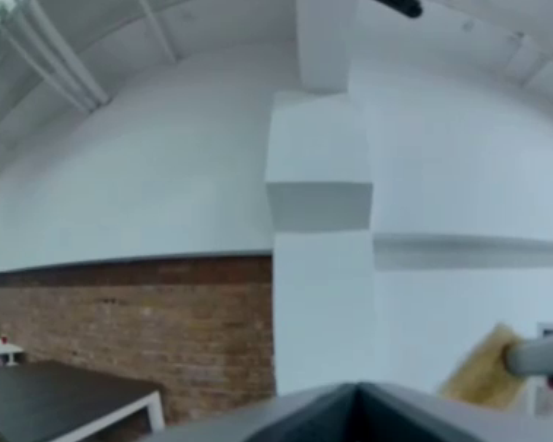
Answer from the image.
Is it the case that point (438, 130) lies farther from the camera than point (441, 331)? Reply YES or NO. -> YES
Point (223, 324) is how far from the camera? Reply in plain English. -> Estimated at 973 millimeters.
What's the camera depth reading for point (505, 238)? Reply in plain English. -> Its depth is about 794 millimeters.
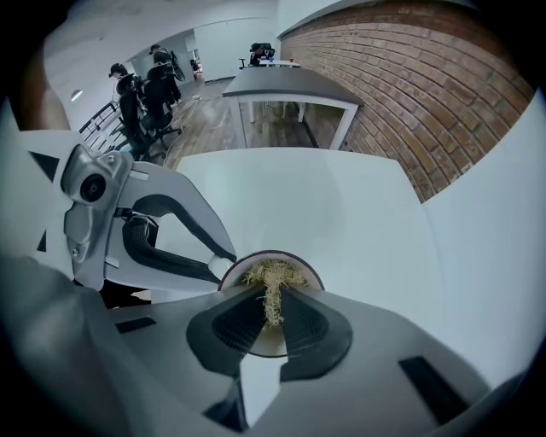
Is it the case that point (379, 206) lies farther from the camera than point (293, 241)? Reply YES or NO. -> YES
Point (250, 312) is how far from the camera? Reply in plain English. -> Estimated at 81 millimeters.
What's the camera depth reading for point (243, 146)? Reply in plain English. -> Its depth is about 806 millimeters.
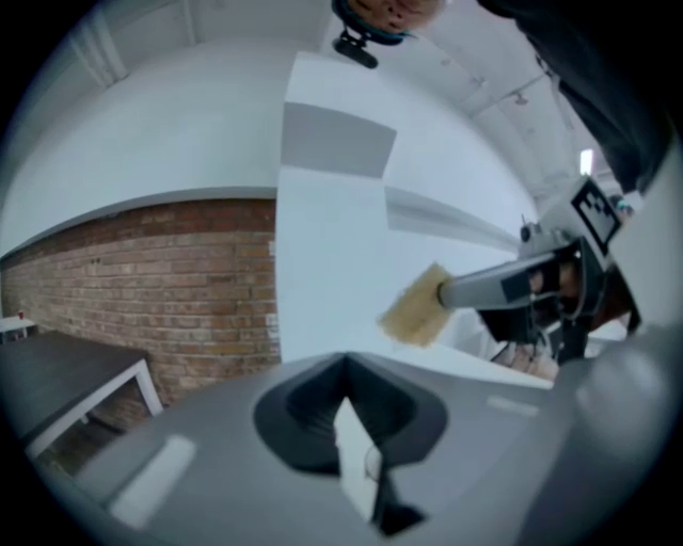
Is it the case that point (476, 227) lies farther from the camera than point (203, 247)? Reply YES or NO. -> YES
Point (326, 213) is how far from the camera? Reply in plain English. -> Estimated at 515 millimeters.
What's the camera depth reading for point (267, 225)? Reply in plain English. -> Its depth is about 619 millimeters.
